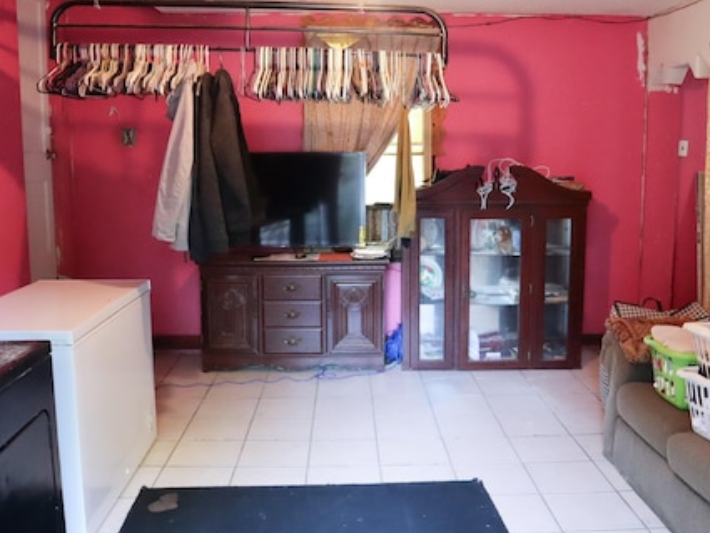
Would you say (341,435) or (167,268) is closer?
(341,435)

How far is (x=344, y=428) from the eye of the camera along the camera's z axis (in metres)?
3.21

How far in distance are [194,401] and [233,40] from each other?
2262 millimetres

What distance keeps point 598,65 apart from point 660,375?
2496 mm

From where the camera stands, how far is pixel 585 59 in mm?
4235

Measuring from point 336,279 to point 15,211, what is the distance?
175 centimetres

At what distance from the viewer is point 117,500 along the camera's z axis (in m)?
2.55

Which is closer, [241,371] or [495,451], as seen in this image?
[495,451]

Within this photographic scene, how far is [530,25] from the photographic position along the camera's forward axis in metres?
4.18

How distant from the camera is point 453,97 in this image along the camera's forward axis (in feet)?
9.61

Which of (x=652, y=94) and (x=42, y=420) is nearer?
(x=42, y=420)

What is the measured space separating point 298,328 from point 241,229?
1.16 metres

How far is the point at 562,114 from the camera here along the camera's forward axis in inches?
168

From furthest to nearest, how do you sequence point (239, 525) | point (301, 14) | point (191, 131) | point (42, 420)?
point (301, 14) > point (191, 131) > point (239, 525) > point (42, 420)

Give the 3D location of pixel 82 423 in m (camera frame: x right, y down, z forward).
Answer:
(-0.92, 0.53, 2.20)

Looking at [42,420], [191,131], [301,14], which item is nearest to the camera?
[42,420]

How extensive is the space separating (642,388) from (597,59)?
8.20ft

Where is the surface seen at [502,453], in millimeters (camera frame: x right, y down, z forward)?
(665, 846, 2932)

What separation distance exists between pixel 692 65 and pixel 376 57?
2.08 metres

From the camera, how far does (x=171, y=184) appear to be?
2904mm

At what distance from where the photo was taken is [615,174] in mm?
4341

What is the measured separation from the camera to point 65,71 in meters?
2.77

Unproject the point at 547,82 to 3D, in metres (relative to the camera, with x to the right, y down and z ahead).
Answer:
(1.27, -1.22, 4.24)
